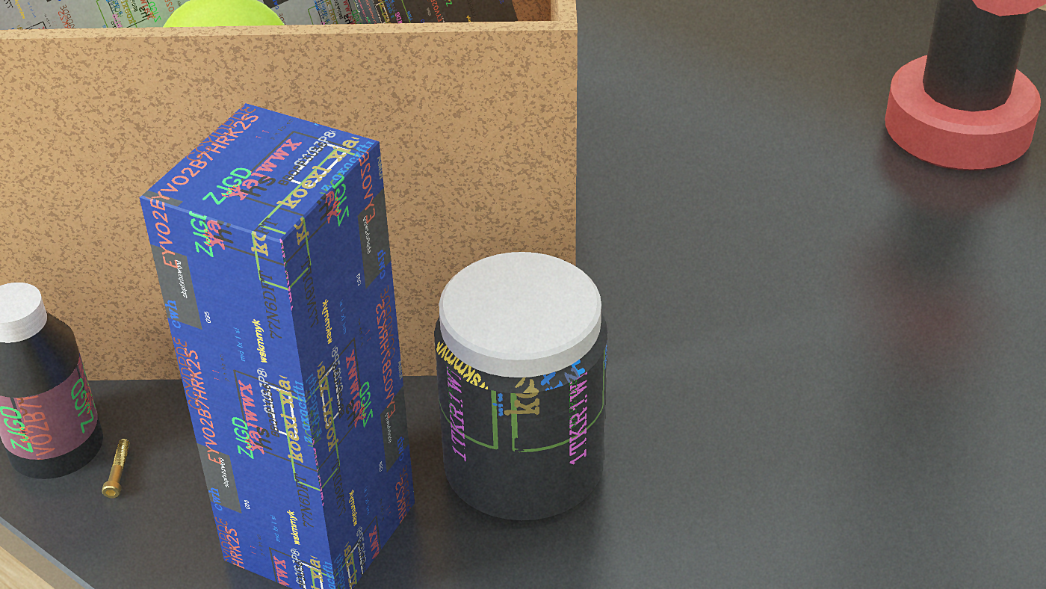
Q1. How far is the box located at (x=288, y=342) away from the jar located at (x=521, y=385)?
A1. 129 millimeters

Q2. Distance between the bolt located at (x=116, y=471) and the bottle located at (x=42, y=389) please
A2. 61 millimeters

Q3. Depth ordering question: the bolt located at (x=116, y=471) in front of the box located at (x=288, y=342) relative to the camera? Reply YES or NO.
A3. NO

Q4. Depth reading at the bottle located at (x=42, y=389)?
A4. 738 millimeters

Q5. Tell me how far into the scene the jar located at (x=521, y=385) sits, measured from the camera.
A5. 683 millimeters

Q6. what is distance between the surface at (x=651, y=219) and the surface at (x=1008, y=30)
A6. 248 millimeters

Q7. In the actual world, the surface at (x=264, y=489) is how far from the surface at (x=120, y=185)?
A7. 179 millimeters

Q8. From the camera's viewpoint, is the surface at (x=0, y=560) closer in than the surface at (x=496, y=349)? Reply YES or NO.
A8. NO

